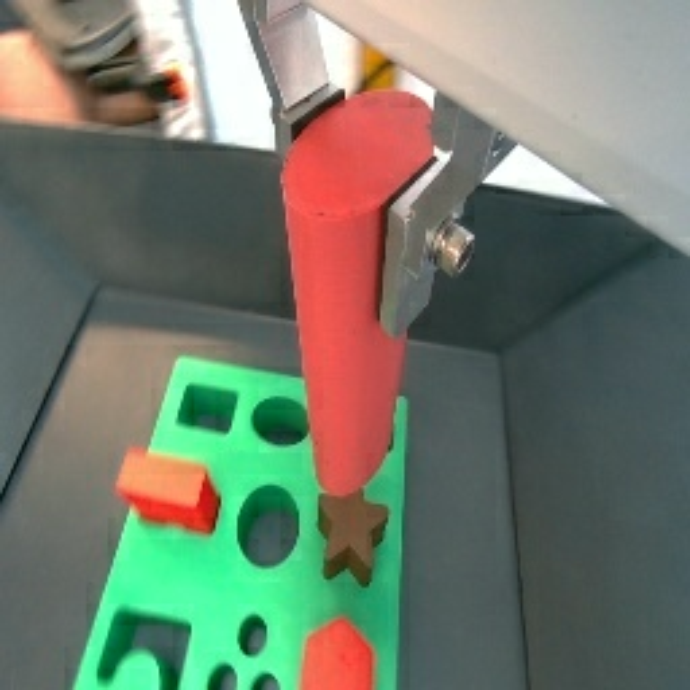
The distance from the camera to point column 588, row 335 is 416mm.
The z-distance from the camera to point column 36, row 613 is 362mm.
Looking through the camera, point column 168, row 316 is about 500mm away.
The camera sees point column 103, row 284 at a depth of 510mm.
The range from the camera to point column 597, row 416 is 382mm.
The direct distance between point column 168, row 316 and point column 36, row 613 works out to 251mm.
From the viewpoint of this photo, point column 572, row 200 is 375mm away.
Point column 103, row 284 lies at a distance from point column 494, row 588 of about 501mm.
